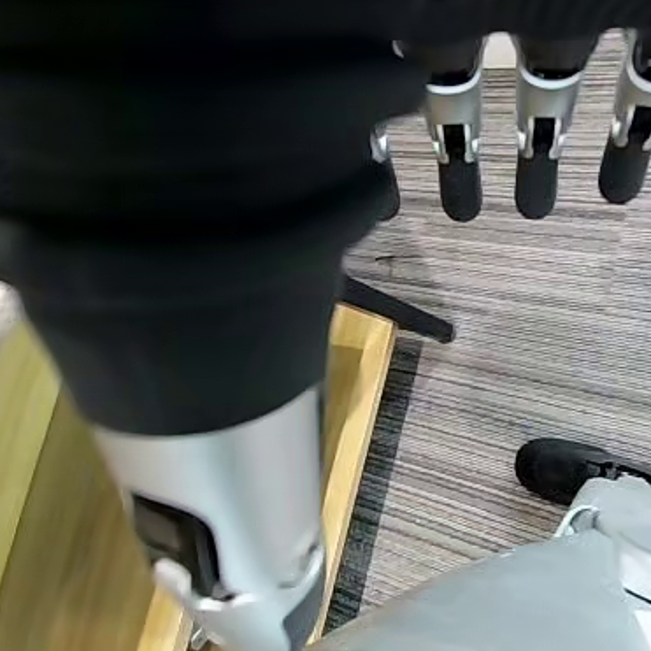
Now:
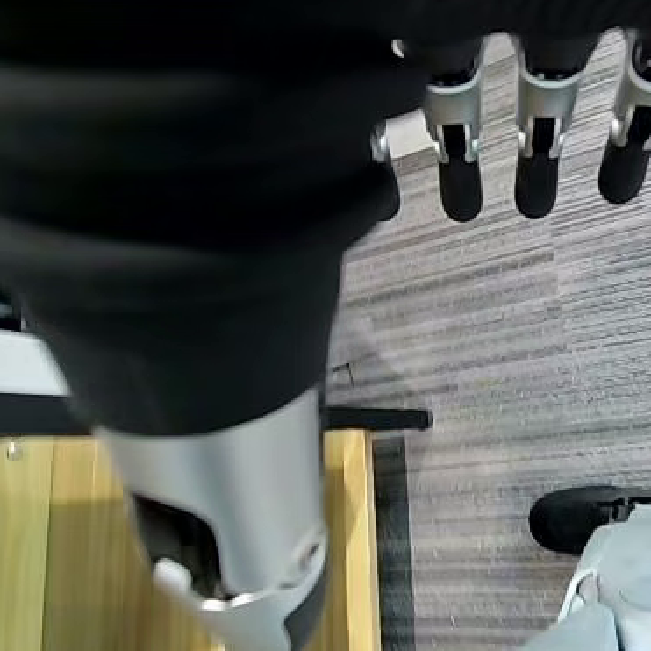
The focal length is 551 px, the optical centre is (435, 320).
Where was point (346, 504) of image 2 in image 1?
[356, 384]
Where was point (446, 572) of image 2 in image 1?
[425, 476]
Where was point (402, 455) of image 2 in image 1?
[416, 358]
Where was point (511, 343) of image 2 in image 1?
[554, 290]
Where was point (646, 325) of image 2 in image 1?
out of view
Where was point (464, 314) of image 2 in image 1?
[517, 250]
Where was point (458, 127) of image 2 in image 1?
on the gripper
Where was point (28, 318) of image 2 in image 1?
on the gripper
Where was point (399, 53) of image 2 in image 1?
on the gripper
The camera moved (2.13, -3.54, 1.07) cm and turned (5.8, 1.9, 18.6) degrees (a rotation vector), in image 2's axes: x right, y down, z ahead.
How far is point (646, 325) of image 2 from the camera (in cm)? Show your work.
Match in image 1: out of view, so can't triangulate
Depth: about 58.1 cm
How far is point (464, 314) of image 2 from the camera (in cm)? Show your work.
Match in image 1: (517, 250)
Lens distortion: small
With the camera's turn undone = (517, 250) rotated by (-5.8, -1.9, -18.6) degrees = (481, 286)
Shift in y = 286 - 314 = -28 px
Pixels from centre = 286 - 320 = -34 px
Depth = (focal length * move down - pixels from centre * move ahead) / shift = (551 * (-3.54) - (-34) * 1.07) / (-28) = (-1950.54 - (-36.38)) / (-28) = -1914.16 / (-28) = 68.4 cm
